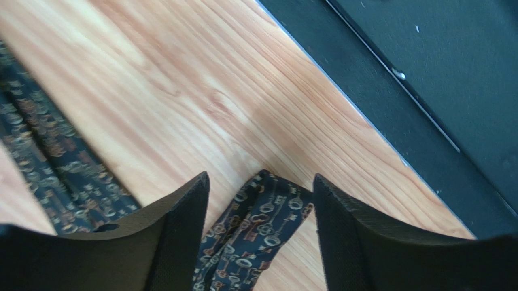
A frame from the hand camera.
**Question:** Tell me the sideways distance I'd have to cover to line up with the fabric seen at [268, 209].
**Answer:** right by 0.5 cm

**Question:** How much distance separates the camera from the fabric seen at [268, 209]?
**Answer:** 16.8 cm

